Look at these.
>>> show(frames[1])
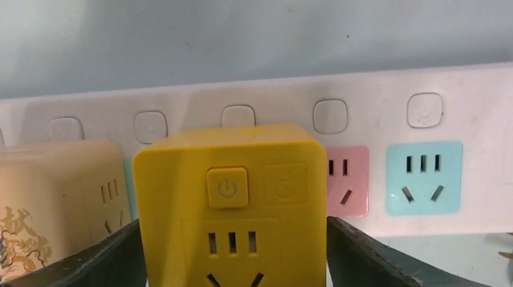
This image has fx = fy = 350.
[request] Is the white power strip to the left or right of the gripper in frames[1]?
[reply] right
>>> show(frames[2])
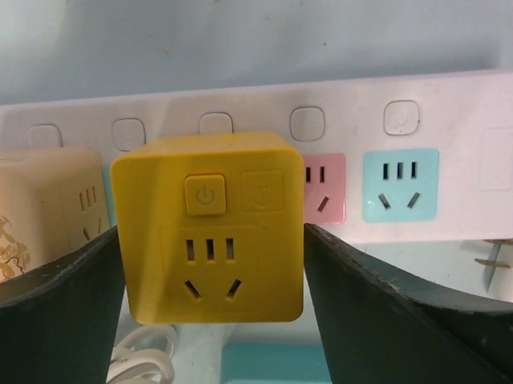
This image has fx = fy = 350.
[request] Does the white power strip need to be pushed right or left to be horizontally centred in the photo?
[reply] left
